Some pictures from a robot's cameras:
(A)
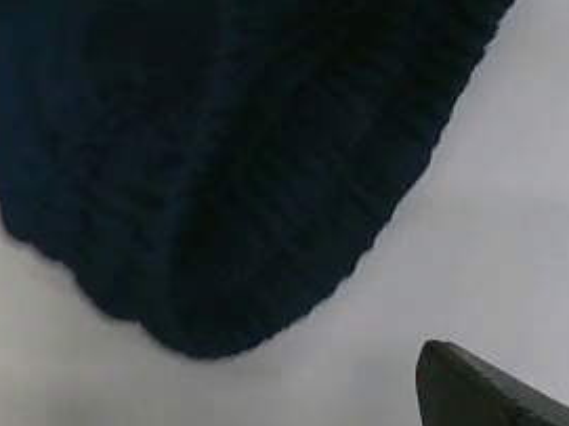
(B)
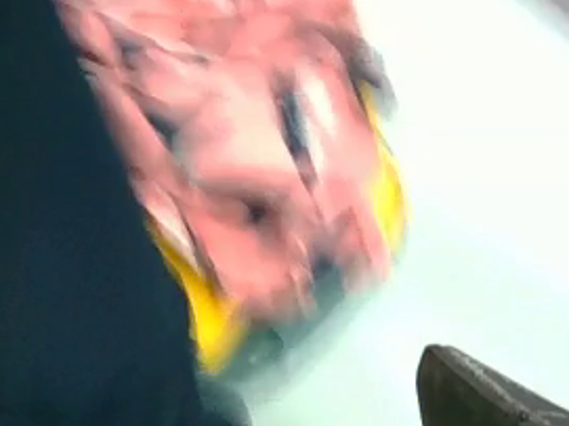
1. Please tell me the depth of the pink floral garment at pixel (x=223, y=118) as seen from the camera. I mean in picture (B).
about 41.3 cm
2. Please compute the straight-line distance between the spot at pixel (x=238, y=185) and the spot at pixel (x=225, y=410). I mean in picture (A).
about 6.5 cm
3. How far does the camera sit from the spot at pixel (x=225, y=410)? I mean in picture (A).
about 20.3 cm
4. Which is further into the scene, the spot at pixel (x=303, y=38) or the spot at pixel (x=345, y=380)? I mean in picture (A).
the spot at pixel (x=345, y=380)
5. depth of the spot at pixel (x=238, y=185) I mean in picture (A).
about 17.0 cm
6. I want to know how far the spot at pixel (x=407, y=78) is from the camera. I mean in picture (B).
about 73.2 cm
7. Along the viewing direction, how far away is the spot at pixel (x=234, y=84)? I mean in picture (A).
about 15.7 cm
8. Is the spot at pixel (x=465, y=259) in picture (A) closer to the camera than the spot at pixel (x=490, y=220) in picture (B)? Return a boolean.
true
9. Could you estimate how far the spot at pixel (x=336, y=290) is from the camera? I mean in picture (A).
about 19.4 cm
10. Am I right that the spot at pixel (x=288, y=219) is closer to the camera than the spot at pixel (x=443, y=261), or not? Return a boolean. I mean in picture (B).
true
